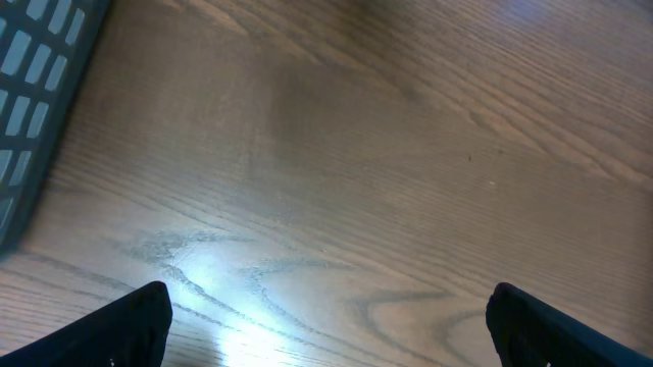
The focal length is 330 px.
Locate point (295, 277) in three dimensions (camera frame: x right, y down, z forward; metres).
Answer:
(-0.033, 0.092, 0.324)

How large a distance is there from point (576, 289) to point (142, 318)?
1.522ft

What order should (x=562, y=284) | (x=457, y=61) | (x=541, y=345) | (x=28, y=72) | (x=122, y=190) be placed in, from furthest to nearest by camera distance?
(x=562, y=284) > (x=457, y=61) > (x=122, y=190) > (x=28, y=72) > (x=541, y=345)

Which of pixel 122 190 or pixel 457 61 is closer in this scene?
pixel 122 190

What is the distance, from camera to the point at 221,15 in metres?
0.31

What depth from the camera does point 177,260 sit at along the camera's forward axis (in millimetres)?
304

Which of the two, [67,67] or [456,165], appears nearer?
[67,67]

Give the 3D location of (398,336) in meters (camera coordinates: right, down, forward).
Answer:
(0.073, 0.160, 0.346)

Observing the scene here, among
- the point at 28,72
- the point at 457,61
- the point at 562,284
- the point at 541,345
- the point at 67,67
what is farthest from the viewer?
the point at 562,284

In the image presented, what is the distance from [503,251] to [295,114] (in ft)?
0.89

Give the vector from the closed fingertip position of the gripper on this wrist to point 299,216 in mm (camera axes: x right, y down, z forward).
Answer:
(-28, -2, 229)

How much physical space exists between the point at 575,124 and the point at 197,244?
0.43 metres

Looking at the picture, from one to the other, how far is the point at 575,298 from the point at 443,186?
0.716 ft

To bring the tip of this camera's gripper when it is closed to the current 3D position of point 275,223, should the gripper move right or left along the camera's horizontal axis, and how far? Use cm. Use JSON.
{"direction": "left", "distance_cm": 5.0}

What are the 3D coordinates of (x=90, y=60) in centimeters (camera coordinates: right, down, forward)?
(-20.9, -10.9, 28.7)

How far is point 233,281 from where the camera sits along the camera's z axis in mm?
314

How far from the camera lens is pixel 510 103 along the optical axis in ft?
1.19

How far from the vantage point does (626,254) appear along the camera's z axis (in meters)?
0.40

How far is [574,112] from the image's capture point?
1.247ft

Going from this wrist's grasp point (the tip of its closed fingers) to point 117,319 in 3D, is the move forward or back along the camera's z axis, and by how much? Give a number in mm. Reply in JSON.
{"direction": "back", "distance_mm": 23}

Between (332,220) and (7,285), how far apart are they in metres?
0.28

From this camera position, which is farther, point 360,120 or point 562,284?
point 562,284

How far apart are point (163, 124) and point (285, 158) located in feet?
0.37

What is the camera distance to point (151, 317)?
86mm

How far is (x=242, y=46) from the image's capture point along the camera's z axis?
310 millimetres

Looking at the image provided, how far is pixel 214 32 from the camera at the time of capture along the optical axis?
1.002 feet

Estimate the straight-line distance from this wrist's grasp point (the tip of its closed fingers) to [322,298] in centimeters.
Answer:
24.8
